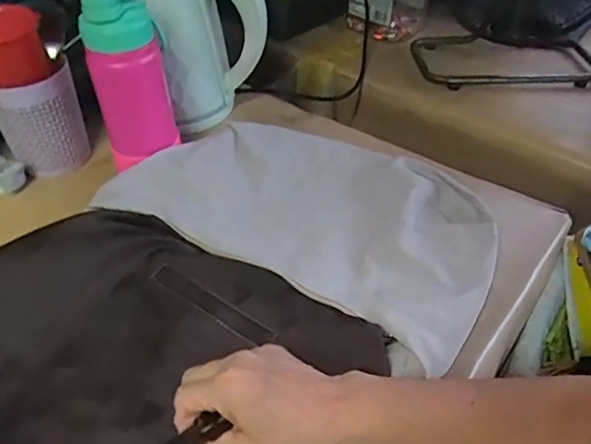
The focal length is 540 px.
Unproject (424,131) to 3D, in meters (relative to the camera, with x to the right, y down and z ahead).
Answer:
(0.204, -0.142, 0.845)

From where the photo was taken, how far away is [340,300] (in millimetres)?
472

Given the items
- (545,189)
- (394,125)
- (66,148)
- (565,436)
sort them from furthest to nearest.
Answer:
(394,125)
(545,189)
(66,148)
(565,436)

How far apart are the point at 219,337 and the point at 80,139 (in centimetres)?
34.1

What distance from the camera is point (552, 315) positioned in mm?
575

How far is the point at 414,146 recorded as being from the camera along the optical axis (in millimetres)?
874

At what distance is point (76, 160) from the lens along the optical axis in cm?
65.5

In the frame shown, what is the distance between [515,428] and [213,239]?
1.043 feet

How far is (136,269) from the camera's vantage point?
496 mm

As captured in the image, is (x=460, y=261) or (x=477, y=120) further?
(x=477, y=120)

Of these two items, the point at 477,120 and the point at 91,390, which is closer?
the point at 91,390

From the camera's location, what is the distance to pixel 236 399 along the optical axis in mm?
353

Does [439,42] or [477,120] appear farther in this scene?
[439,42]

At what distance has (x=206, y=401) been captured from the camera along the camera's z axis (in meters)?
0.361

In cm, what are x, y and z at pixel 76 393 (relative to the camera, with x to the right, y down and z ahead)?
(-17.0, 13.3, 42.8)

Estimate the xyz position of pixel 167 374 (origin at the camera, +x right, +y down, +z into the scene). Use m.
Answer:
(-0.100, 0.120, 0.428)

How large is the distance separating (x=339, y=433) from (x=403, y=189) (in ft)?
0.955

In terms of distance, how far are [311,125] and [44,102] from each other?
1.066ft

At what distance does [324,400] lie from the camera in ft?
1.184

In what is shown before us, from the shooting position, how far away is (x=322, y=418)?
0.352m

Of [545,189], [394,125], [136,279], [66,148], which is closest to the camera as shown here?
[136,279]

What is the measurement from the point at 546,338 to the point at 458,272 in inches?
6.08

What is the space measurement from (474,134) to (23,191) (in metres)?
0.611
